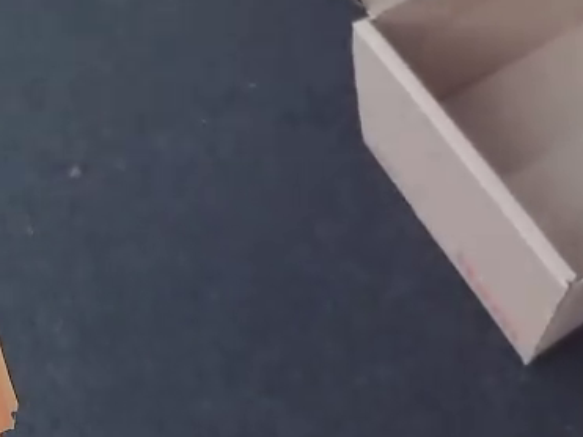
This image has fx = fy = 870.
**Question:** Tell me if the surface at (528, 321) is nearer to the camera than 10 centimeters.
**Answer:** no

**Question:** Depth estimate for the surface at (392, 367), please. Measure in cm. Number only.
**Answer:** 34.9

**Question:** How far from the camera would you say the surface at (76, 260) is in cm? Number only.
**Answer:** 38.3

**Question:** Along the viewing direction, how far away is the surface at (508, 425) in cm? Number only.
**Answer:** 33.3

